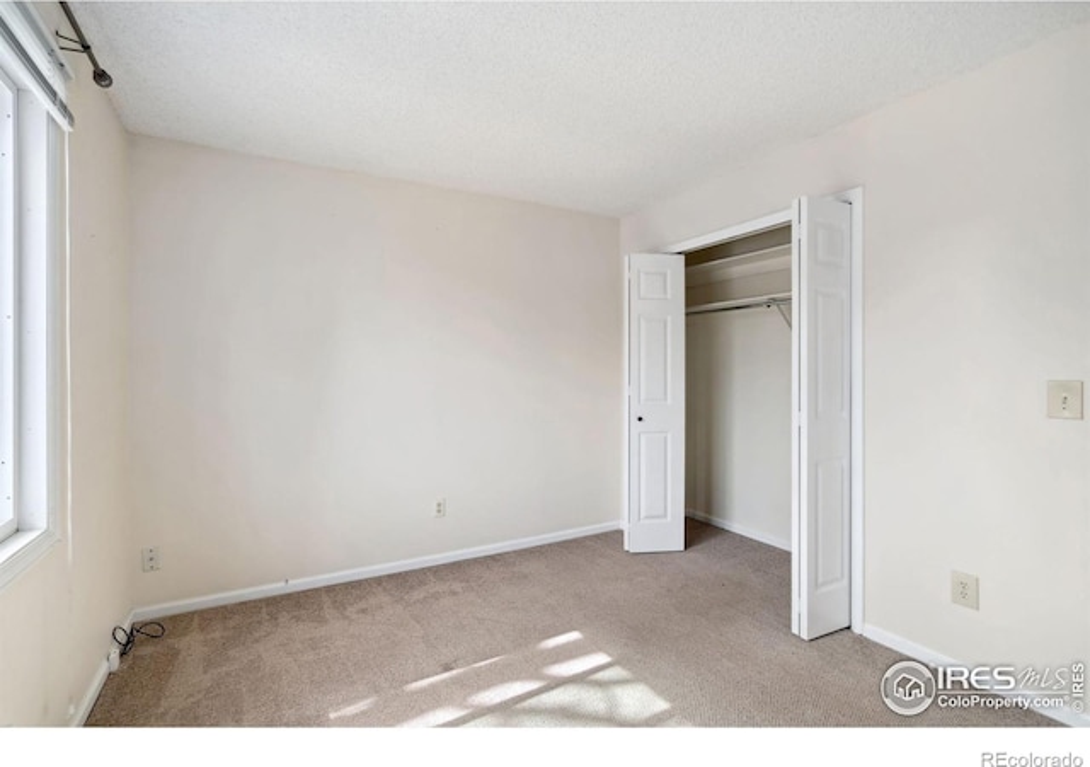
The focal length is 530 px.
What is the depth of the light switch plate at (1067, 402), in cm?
192.4
